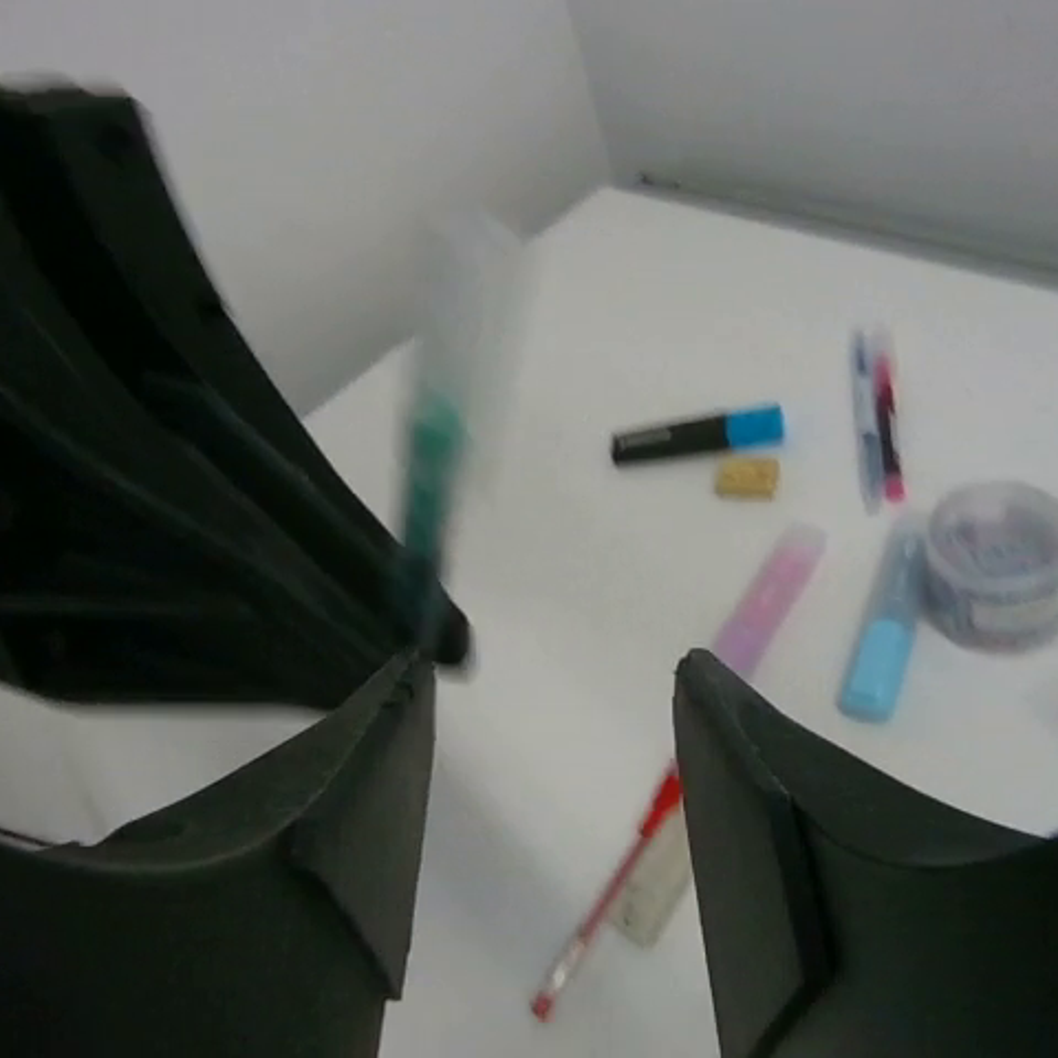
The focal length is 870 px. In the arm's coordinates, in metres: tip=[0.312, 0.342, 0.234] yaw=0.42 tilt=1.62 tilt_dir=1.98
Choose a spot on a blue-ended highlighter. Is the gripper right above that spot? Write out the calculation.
Blue-ended highlighter: pixel (871, 688)
Going straight down, the gripper lands at: (765, 1047)
Offset right in the image ≈ 0.072 m
Offset up in the image ≈ 0.131 m
Image right, in the arm's axes = (cos(yaw), sin(yaw)) = (cos(0.42), sin(0.42)) = (0.913, 0.408)
Image up, in the arm's axes = (-sin(yaw), cos(yaw)) = (-0.408, 0.913)
Move = offset right × image right + offset up × image up = 0.072 × (0.913, 0.408) + 0.131 × (-0.408, 0.913) = (0.012, 0.149) m
Target = tip + move = (0.312, 0.342) + (0.012, 0.149) = (0.324, 0.491) m
Distance to move = √(0.012² + 0.149²) = 0.149 m
Lined up (within 0.02 m)? 0.149 ≥ 0.02, so no
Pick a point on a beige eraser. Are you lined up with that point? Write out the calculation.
Beige eraser: pixel (748, 479)
Going straight down, the gripper lands at: (765, 1047)
Offset right in the image ≈ 0.041 m
Offset up in the image ≈ 0.278 m
Image right, in the arm's axes = (cos(yaw), sin(yaw)) = (cos(0.42), sin(0.42)) = (0.913, 0.408)
Image up, in the arm's axes = (-sin(yaw), cos(yaw)) = (-0.408, 0.913)
Move = offset right × image right + offset up × image up = 0.041 × (0.913, 0.408) + 0.278 × (-0.408, 0.913) = (-0.076, 0.271) m
Target = tip + move = (0.312, 0.342) + (-0.076, 0.271) = (0.236, 0.613) m
Distance to move = √((-0.076)² + 0.271²) = 0.281 m
Lined up (within 0.02 m)? 0.281 ≥ 0.02, so no
